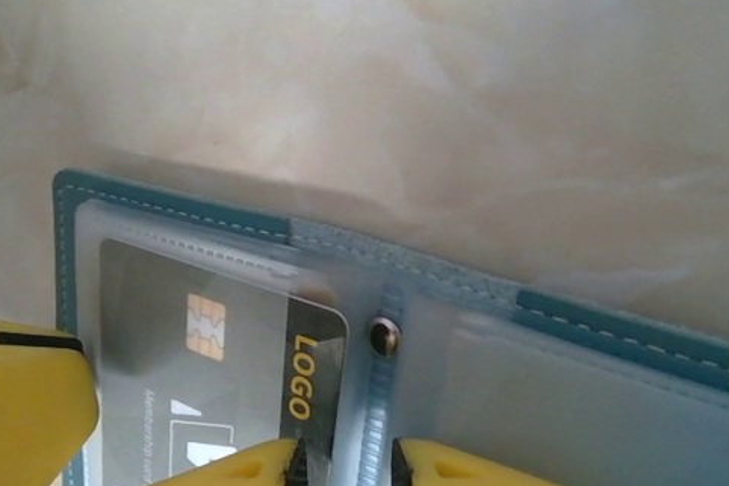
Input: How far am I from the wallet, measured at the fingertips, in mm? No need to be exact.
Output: 49 millimeters.
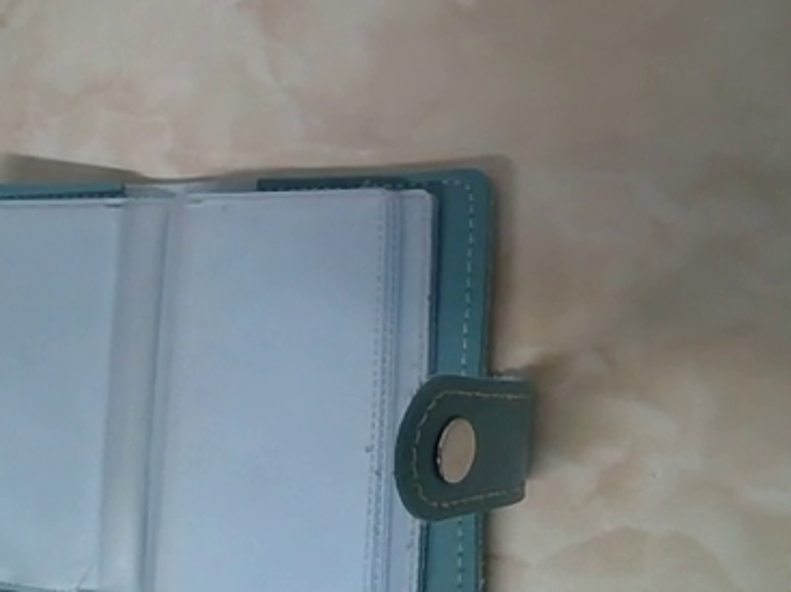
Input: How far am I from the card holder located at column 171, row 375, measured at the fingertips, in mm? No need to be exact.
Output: 113 millimeters.
